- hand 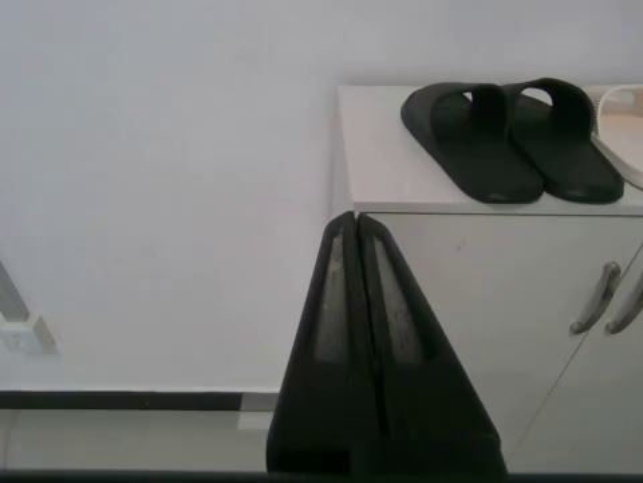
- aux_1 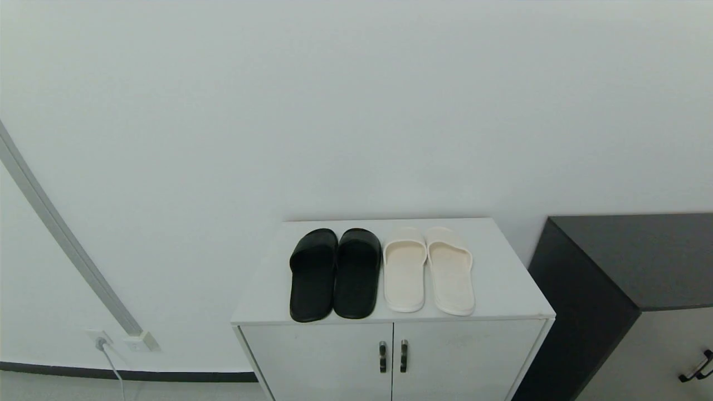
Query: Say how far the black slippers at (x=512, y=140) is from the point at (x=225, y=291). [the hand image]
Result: 51.5 cm
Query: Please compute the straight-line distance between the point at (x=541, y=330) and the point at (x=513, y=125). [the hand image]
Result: 19.7 cm
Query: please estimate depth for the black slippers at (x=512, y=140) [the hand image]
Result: 38.3 cm
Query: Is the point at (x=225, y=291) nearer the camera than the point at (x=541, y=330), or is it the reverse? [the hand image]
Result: the point at (x=541, y=330)
